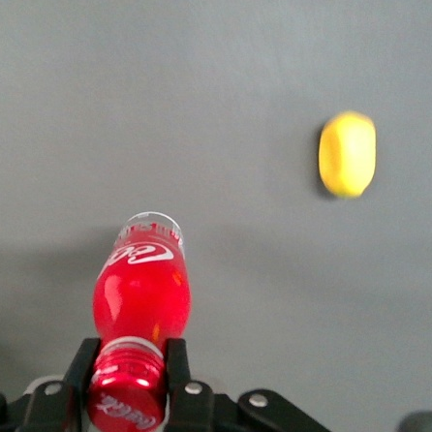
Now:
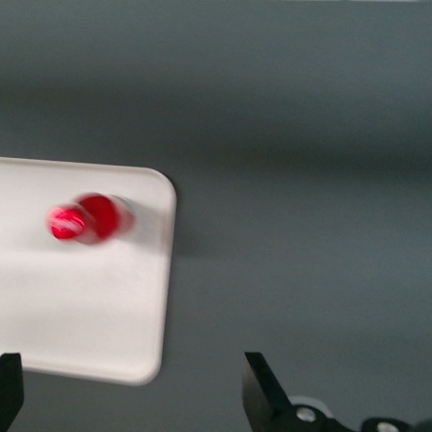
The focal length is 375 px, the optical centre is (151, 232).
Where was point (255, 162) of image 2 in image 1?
out of view
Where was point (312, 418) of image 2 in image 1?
on the gripper
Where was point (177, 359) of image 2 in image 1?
out of view
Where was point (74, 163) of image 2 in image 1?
out of view
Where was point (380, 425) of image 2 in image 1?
on the gripper
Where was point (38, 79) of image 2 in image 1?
out of view
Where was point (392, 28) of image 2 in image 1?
out of view
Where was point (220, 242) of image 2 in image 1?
out of view
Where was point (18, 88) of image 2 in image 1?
out of view
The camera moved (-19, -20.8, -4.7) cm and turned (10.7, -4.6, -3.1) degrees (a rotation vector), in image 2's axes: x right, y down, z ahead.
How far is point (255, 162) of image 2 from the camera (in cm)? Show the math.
Match in image 1: out of view, so can't triangulate
Estimated depth ≈ 45.5 cm
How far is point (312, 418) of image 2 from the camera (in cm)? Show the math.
Match in image 1: it moves with the camera, so can't triangulate
Estimated depth ≈ 9.2 cm
